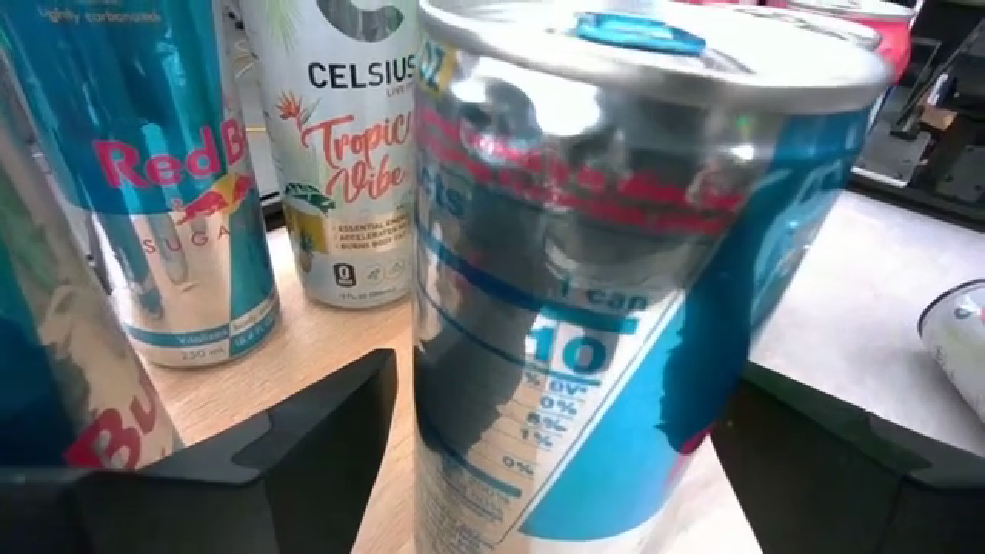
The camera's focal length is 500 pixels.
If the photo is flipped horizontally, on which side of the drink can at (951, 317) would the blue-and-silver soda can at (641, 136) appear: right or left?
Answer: Right
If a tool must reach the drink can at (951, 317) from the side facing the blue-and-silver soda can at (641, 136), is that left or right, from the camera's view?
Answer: Left
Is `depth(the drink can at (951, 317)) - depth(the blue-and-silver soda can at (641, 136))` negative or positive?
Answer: Positive
